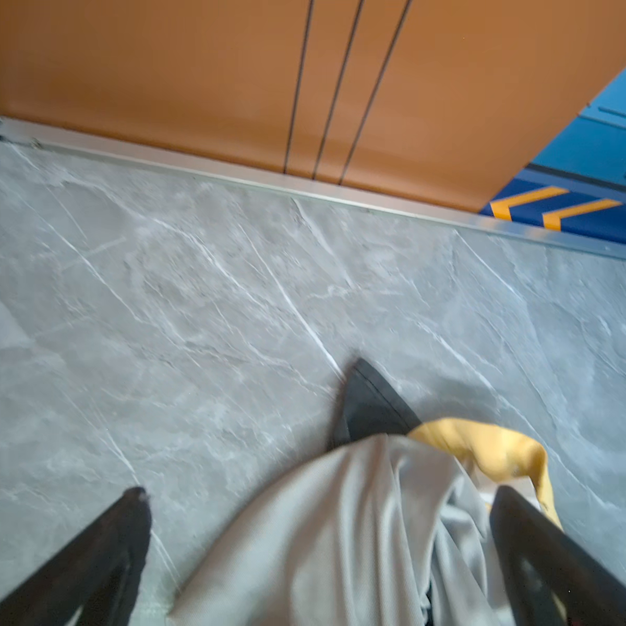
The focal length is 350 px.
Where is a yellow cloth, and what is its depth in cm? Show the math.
Position in the image: (503, 453)
Edge pixels: (487, 476), (514, 431)
Size in pixels = sqrt((514 - 487)**2 + (476 - 431)**2) = 52 px
Physical size ~ 4.7 cm
Distance = focal length * physical size / size in pixels = 350 * 4.7 / 52 = 31.6 cm
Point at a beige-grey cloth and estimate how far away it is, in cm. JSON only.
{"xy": [364, 538], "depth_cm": 26.3}
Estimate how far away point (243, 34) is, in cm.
29.9
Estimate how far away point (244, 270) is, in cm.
37.6
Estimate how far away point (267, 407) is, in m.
0.34
